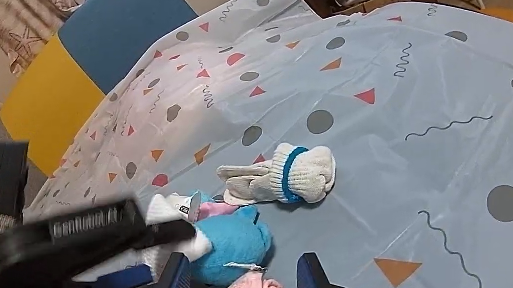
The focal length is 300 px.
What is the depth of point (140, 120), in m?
0.538
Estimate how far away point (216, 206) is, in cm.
31.2
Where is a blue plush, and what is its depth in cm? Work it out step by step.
Pixel: (242, 240)
Edge pixels: (219, 215), (238, 278)
Span in pixels = √((238 - 219)² + (278 - 215)²) = 66 px
True span ≈ 5.2 cm
Distance = focal length × true span / span in pixels = 300 × 5.2 / 66 = 23.6 cm
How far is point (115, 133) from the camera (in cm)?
64.0
